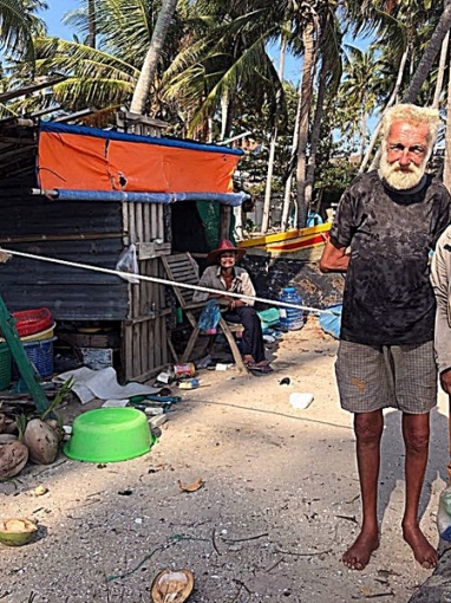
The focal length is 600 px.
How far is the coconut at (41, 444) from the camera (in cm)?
402.0
